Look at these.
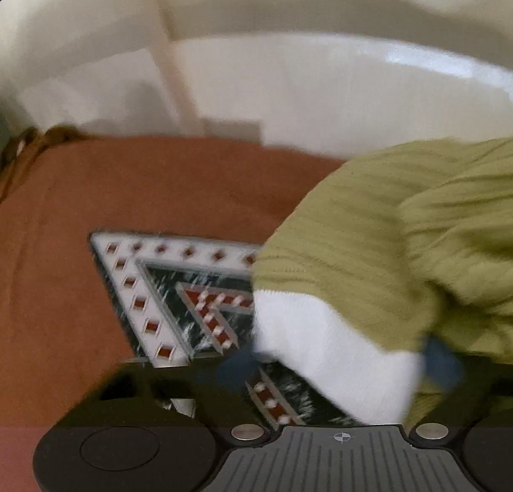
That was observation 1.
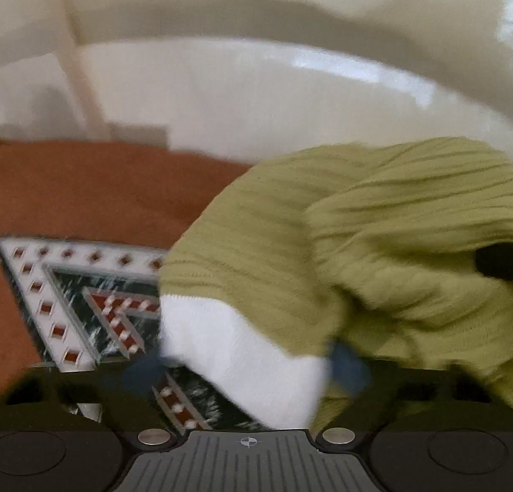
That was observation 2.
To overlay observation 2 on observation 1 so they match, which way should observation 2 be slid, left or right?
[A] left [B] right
[B]
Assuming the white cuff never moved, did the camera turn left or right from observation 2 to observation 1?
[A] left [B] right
[A]
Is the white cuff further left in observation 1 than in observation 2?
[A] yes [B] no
[B]
